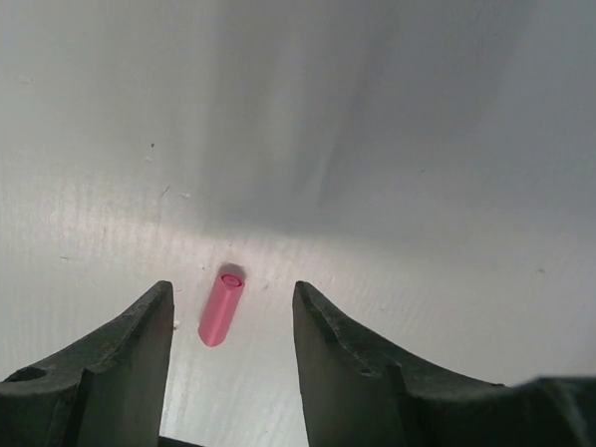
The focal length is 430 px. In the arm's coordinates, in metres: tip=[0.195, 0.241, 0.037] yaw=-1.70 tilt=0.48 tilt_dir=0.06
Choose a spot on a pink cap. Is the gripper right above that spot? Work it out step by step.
Pink cap: pixel (226, 289)
Spot straight below the gripper: (240, 251)
Offset right in the picture ≈ -0.005 m
Offset up in the picture ≈ -0.016 m
Picture right, in the arm's axes = (cos(yaw), sin(yaw)) = (cos(-1.70), sin(-1.70)) = (-0.129, -0.992)
Picture up, in the arm's axes = (-sin(yaw), cos(yaw)) = (0.992, -0.129)
Move = offset right · picture right + offset up · picture up = -0.005 · (-0.129, -0.992) + (-0.016) · (0.992, -0.129) = (-0.015, 0.007) m
Goal = tip + move = (0.195, 0.241) + (-0.015, 0.007) = (0.180, 0.248) m
Length of the move = √((-0.015)² + 0.007²) = 0.017 m
Lined up (within 0.02 m)? 0.017 < 0.02, so yes
